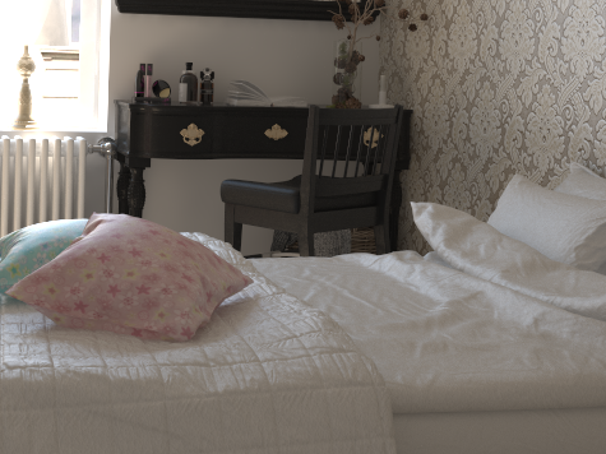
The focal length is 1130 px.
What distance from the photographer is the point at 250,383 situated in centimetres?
176

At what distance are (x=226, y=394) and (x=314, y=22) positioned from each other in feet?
9.89

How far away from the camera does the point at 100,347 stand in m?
1.90

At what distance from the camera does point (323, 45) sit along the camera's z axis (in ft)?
15.0

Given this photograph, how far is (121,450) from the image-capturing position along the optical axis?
1.69m

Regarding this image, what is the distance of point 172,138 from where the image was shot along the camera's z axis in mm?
4004

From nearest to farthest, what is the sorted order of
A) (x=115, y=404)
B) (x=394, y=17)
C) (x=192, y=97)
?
1. (x=115, y=404)
2. (x=192, y=97)
3. (x=394, y=17)

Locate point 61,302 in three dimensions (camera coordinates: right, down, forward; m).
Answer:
(-0.43, 0.14, 2.01)

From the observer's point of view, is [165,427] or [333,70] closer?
[165,427]

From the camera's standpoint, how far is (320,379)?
1.79 meters

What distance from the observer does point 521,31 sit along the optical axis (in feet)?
11.8

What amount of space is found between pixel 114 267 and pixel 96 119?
2.67 meters

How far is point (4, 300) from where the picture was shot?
221 cm

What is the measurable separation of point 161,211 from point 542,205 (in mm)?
1936

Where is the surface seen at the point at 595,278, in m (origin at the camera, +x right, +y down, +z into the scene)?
(0.60, 0.10, 2.45)

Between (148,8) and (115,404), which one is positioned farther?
(148,8)

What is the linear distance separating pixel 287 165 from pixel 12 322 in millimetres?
2641

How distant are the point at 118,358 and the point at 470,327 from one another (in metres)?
0.75

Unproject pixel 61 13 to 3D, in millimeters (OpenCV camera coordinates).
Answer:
(-926, -817, 4218)

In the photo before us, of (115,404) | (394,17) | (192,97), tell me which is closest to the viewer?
(115,404)

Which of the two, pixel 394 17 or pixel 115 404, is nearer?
pixel 115 404

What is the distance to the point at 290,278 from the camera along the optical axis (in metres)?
2.70

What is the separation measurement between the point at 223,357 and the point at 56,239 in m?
0.60
